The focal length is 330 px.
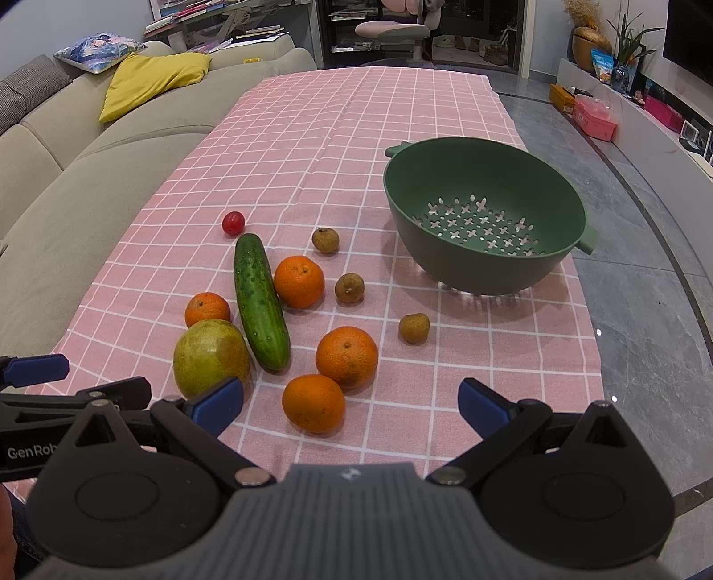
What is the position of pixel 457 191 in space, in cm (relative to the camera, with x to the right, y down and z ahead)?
(12.9, -13.4, 37.6)

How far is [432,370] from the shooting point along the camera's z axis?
0.264 meters

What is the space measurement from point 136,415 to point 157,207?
0.488m

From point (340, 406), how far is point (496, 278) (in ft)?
0.507

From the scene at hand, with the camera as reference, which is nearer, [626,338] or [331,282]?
[331,282]

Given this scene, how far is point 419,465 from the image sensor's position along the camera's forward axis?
0.721ft

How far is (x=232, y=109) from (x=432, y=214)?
67.9 cm

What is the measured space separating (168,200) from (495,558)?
0.571 m

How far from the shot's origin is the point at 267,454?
9.13 inches

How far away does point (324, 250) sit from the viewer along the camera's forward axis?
34.3 centimetres

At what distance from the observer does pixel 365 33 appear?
5.352 feet

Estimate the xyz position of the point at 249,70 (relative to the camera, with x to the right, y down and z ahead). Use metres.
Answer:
(-0.372, -0.844, 0.969)

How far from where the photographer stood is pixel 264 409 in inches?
10.02

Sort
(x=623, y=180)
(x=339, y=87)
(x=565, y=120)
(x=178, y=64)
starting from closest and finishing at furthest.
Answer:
(x=339, y=87) < (x=178, y=64) < (x=623, y=180) < (x=565, y=120)

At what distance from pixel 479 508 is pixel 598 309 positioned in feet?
3.154

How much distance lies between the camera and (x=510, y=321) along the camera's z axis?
284 mm

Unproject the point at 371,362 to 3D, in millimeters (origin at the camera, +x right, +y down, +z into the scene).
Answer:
(15, 44, 243)

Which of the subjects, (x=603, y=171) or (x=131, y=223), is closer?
(x=131, y=223)

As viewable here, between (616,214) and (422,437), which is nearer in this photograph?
(422,437)

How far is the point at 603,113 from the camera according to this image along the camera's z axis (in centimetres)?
128.8

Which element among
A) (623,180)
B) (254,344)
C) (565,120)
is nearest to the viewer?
(254,344)

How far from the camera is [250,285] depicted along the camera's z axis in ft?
0.937

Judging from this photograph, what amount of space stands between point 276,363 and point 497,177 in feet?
1.039
